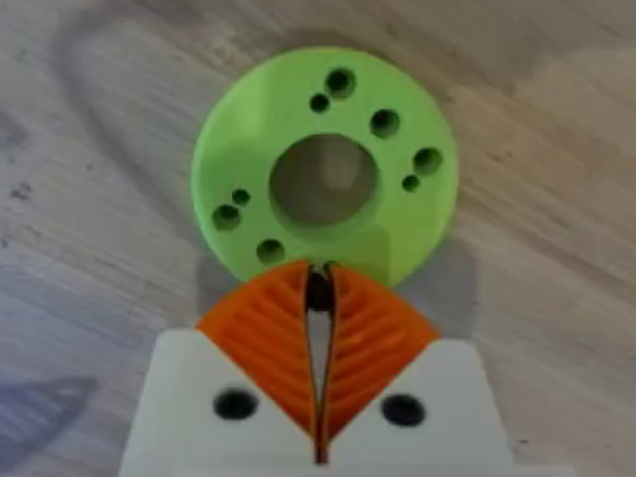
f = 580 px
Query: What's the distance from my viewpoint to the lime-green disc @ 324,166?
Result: Approximately 20 centimetres
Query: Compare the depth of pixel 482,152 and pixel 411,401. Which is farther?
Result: Pixel 482,152
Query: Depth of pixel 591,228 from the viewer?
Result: Approximately 22 centimetres
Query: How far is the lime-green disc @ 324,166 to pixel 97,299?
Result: Approximately 10 centimetres
